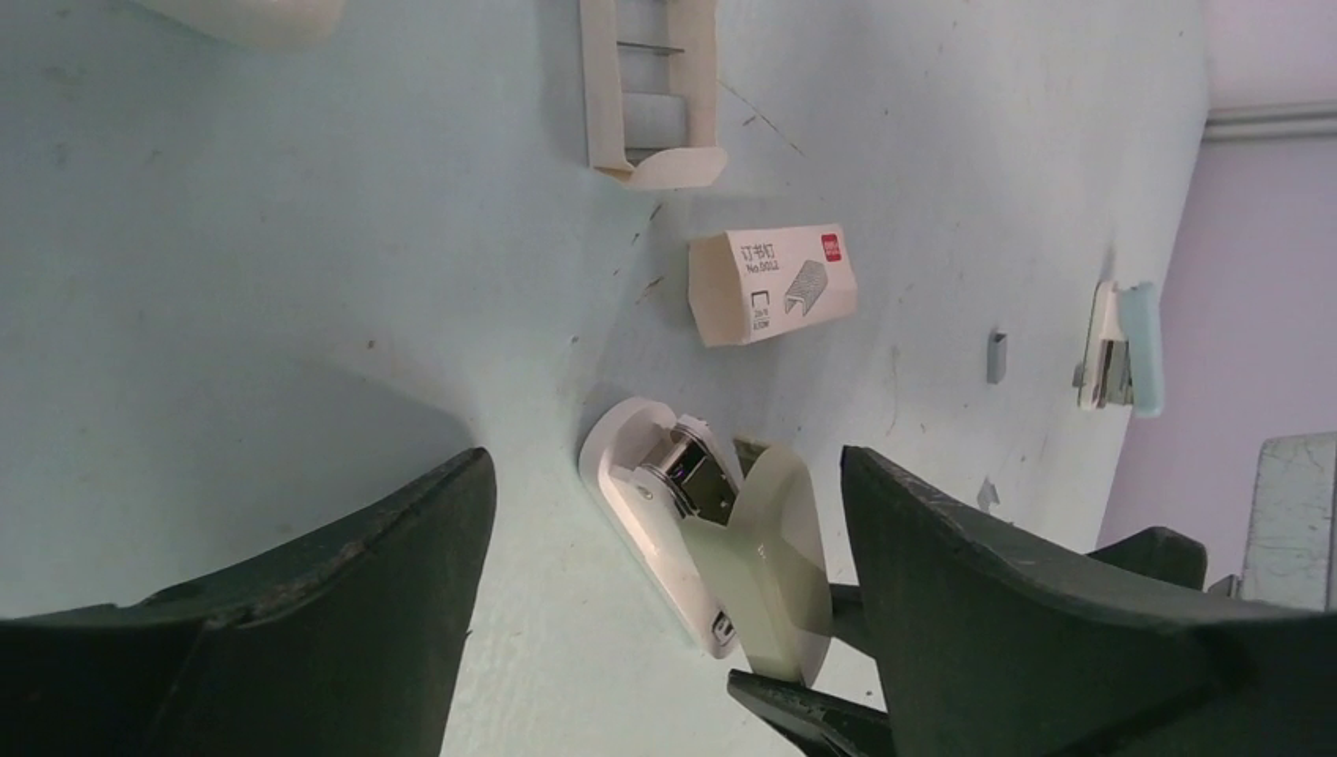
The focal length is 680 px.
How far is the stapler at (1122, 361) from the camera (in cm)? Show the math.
Actual size: about 9.3 cm
Edges: (1121, 403), (1125, 288)
Apparent size = sqrt((1125 - 1121)^2 + (403 - 288)^2) = 115 px
Depth = focal length * actual size / apparent size = 680 * 9.3 / 115 = 55.0 cm
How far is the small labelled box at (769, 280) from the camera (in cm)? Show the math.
Actual size: about 2.9 cm
Edges: (757, 231), (783, 333)
Apparent size = sqrt((783 - 757)^2 + (333 - 231)^2) = 105 px
Depth = focal length * actual size / apparent size = 680 * 2.9 / 105 = 18.8 cm
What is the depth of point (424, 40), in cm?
12.6
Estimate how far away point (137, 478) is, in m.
0.107
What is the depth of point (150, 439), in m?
0.107
